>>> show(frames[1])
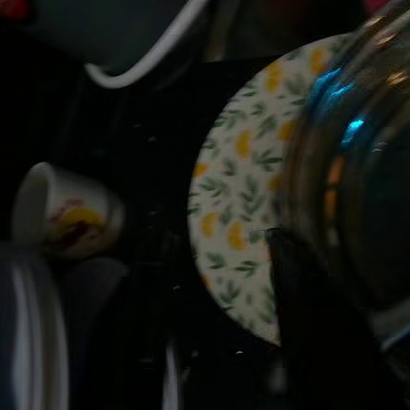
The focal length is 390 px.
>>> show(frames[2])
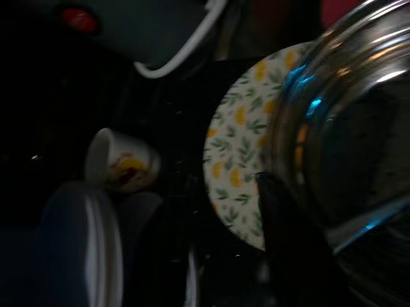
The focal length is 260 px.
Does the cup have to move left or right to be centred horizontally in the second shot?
Right
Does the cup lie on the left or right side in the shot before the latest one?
Left
